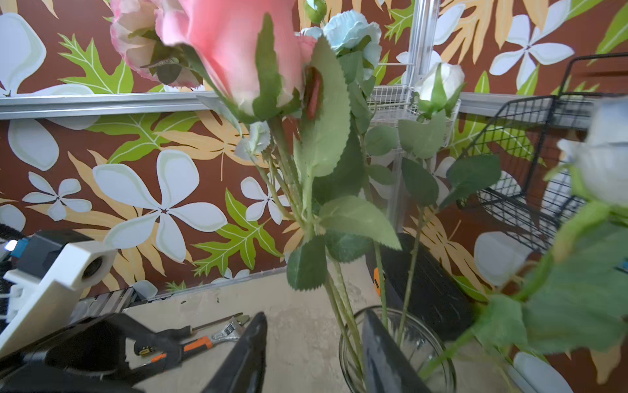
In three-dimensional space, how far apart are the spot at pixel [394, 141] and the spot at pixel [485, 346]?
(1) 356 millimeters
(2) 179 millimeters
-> (2)
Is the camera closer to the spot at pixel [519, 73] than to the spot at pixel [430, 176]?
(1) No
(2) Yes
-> (1)
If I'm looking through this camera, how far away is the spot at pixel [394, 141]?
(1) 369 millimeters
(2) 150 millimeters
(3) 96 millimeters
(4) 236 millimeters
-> (4)
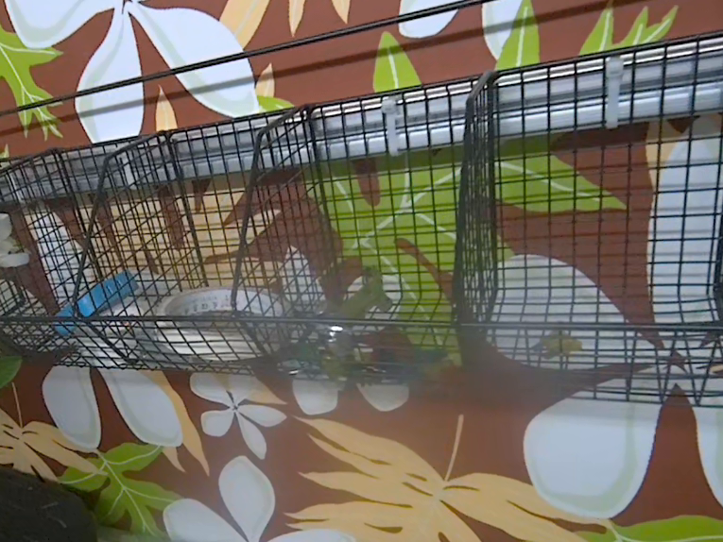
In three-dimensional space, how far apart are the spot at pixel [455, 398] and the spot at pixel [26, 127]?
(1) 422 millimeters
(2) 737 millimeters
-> (1)
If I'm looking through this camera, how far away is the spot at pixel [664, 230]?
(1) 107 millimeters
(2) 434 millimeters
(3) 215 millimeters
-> (2)
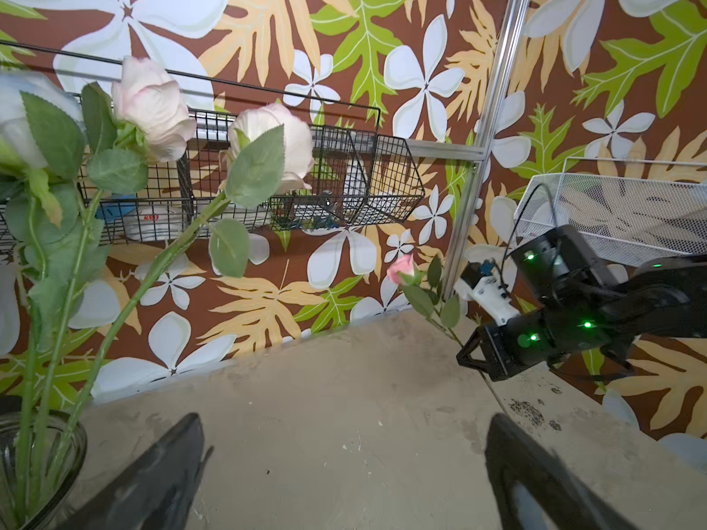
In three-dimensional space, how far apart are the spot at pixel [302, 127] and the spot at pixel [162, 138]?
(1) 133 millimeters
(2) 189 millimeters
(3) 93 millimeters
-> (1)
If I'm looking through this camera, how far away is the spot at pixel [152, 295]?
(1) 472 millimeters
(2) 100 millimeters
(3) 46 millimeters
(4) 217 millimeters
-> (1)
